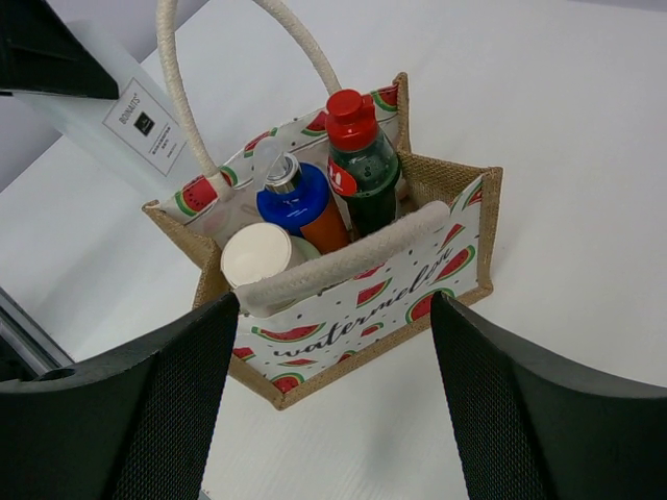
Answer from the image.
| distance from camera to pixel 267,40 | 62.4 centimeters |
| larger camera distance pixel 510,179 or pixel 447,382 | Pixel 510,179 |
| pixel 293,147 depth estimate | 31.8 centimeters |
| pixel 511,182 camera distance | 40.1 centimeters |
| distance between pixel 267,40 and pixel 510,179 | 43.9 centimeters |
